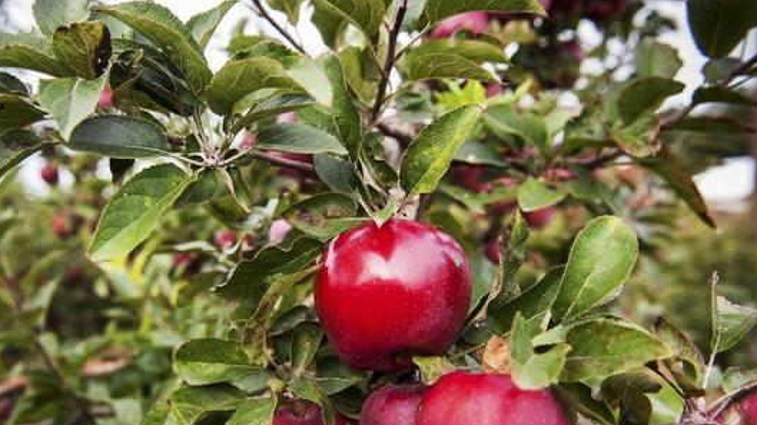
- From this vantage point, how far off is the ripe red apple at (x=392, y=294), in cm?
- 41.7 centimetres
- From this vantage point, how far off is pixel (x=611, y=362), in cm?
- 37.1 centimetres
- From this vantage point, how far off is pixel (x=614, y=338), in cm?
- 37.4 centimetres
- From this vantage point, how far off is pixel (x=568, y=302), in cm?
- 42.3 centimetres
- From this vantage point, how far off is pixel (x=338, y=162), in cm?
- 47.8 centimetres
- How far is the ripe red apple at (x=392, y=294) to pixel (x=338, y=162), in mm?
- 97 millimetres
